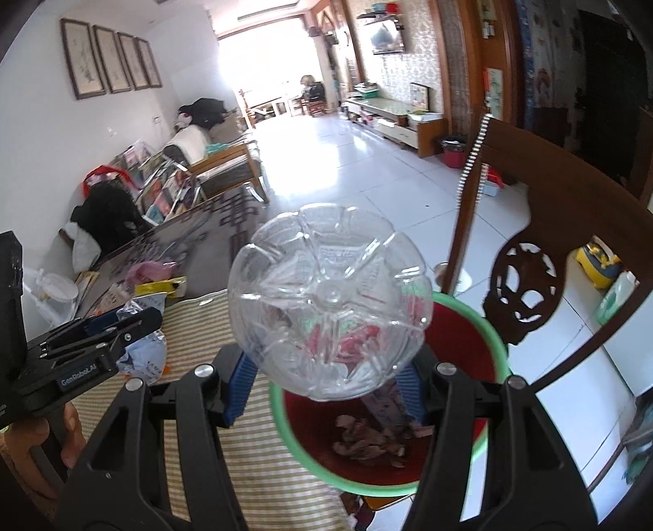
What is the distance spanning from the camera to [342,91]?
152.64 inches

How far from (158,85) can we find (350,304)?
11.238ft

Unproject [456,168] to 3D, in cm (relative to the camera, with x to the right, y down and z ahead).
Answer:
(116.3, -85.5, 193.9)

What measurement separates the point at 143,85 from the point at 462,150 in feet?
10.267

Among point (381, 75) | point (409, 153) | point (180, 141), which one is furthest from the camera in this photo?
point (381, 75)

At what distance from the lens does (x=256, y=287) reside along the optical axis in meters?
0.092

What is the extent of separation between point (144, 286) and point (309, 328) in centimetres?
50.6

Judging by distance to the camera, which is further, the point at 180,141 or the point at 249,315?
the point at 180,141

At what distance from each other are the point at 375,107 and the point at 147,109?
8.389ft

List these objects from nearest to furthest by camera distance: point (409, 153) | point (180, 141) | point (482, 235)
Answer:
point (482, 235) → point (180, 141) → point (409, 153)

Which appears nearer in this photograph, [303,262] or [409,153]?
[303,262]

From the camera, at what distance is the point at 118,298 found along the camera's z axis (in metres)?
0.419

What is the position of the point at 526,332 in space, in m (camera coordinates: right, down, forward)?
(0.388, 0.134, 0.367)

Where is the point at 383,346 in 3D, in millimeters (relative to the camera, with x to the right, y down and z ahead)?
(20, 29, 85)

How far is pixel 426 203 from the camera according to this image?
5.542ft

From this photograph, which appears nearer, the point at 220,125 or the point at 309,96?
the point at 220,125

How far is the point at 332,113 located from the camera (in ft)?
13.871

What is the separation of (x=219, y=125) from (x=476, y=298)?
132.52 inches

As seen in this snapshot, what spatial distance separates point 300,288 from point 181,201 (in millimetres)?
1728

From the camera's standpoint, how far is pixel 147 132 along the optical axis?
5.353 ft

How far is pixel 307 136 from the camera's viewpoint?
3399 millimetres

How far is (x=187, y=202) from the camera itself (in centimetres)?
153.3

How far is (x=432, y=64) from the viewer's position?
171.2 centimetres
